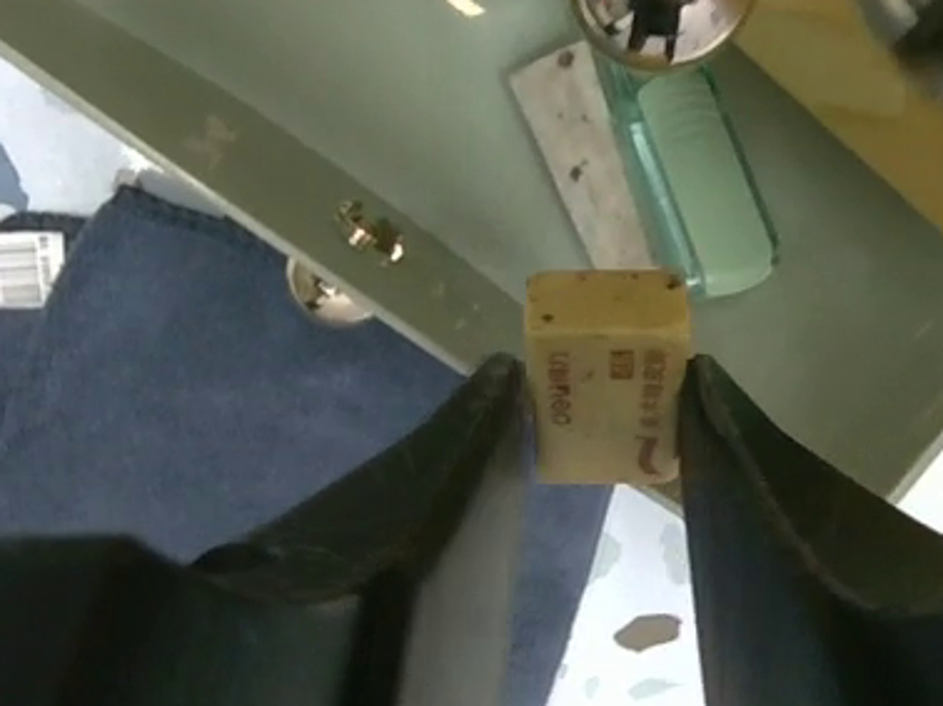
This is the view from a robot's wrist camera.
Question: Is 3 cm more than the distance from the fingertips to the beige eraser at (609, 370)?
Answer: yes

